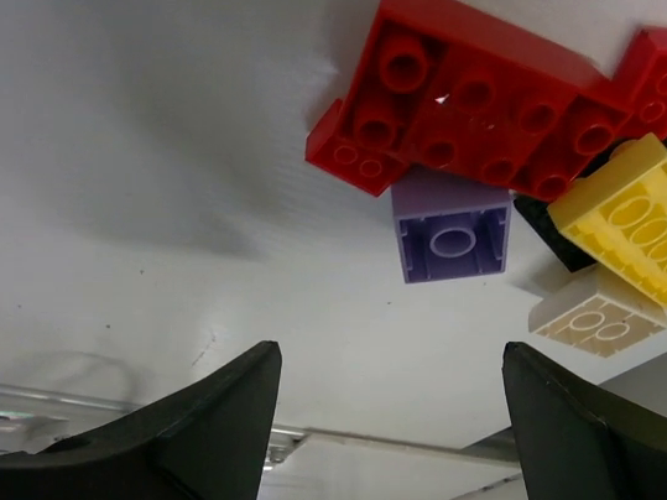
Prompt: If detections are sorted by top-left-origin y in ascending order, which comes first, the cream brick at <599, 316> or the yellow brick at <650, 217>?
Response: The yellow brick.

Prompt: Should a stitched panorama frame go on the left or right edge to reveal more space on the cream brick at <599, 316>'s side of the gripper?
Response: Right.

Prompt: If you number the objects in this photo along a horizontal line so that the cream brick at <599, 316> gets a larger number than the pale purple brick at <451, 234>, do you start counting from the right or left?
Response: Left.

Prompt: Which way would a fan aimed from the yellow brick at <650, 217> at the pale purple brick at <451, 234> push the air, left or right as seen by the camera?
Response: Left.

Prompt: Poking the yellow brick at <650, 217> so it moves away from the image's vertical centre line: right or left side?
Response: Left.

